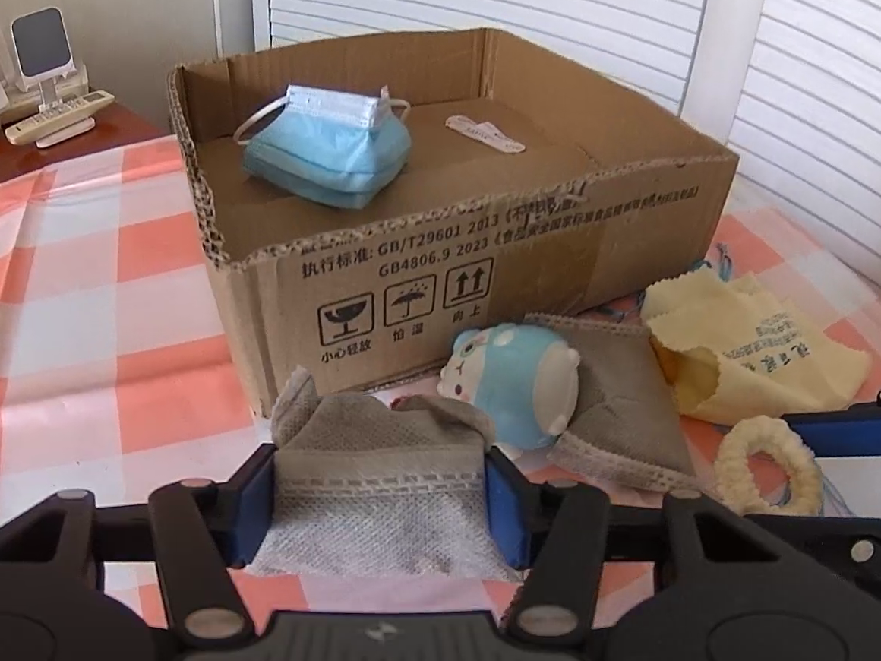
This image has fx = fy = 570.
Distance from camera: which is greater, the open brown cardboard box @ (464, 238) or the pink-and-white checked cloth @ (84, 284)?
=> pink-and-white checked cloth
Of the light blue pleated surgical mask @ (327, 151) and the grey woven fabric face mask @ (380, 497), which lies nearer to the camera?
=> grey woven fabric face mask
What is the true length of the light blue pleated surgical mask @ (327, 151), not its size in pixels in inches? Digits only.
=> 3.7
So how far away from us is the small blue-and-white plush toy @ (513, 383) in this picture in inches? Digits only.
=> 7.1
